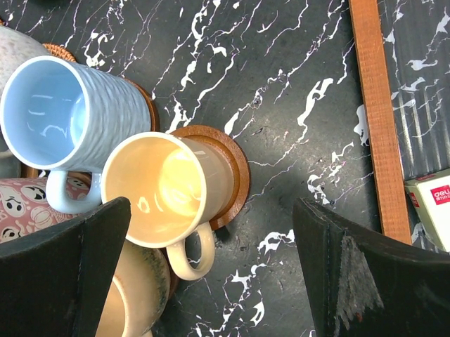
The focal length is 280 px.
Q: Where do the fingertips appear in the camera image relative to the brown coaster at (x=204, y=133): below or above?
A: Below.
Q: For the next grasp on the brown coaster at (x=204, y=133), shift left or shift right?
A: Left.
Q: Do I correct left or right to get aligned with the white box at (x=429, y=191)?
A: Right.
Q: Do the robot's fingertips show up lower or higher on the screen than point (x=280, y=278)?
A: Higher.
